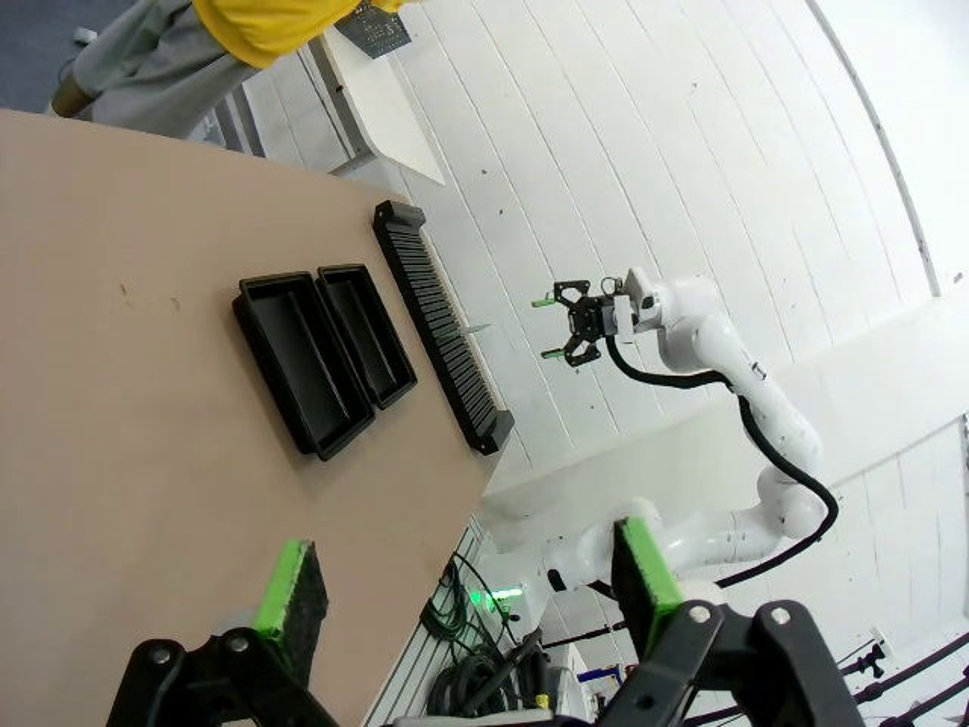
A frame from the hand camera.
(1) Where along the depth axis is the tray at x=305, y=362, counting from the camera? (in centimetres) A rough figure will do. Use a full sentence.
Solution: The tray at x=305, y=362 appears at a camera distance of 57 centimetres.
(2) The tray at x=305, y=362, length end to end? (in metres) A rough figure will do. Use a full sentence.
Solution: The longest side of the tray at x=305, y=362 is approximately 0.19 metres.
